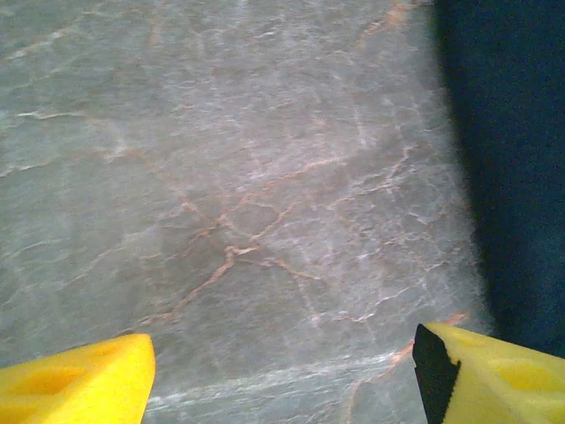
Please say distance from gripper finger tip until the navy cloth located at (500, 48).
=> ~203 millimetres
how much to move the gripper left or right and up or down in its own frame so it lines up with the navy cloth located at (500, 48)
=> right by 121 millimetres / up by 71 millimetres
